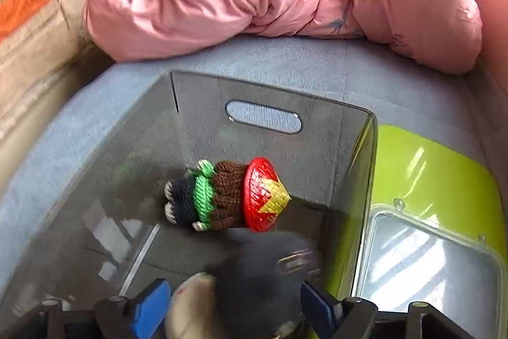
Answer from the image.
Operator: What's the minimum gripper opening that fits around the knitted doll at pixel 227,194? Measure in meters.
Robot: 0.069 m
